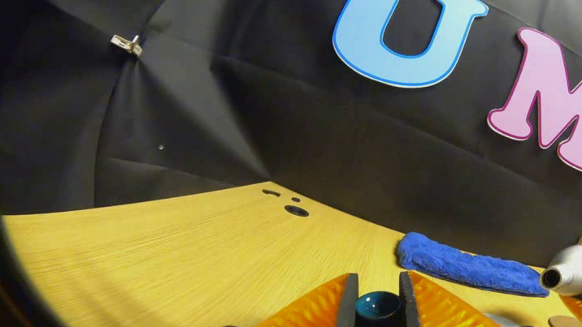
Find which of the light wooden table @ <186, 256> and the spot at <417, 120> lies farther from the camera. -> The spot at <417, 120>
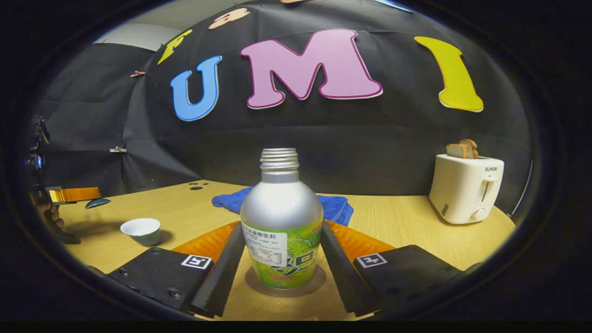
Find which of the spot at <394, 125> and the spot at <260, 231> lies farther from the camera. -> The spot at <394, 125>
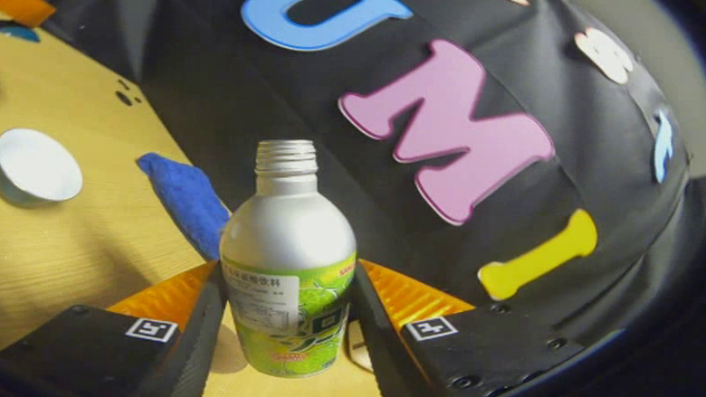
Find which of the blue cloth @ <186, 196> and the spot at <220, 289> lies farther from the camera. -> The blue cloth @ <186, 196>
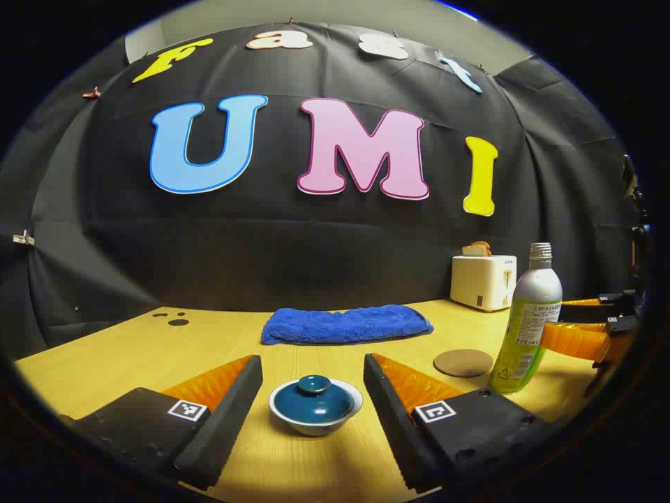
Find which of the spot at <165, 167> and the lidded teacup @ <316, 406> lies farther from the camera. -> The spot at <165, 167>
